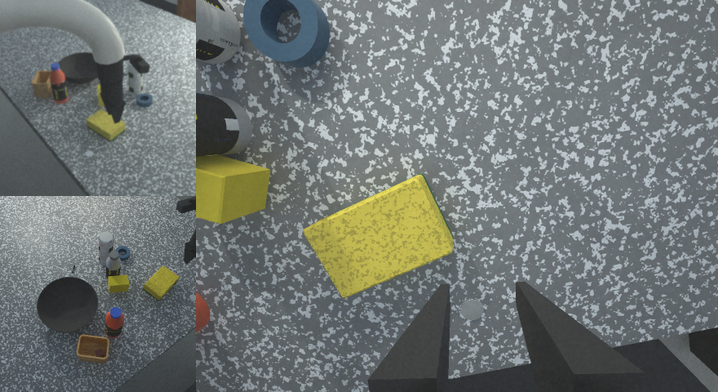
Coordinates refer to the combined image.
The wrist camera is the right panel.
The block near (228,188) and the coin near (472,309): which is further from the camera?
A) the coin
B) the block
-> A)
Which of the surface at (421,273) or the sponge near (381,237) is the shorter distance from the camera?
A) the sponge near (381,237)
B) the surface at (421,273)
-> A)
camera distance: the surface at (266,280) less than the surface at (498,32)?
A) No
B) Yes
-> A)
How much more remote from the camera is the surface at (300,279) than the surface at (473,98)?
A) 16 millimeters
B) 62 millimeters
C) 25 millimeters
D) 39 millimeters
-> D)
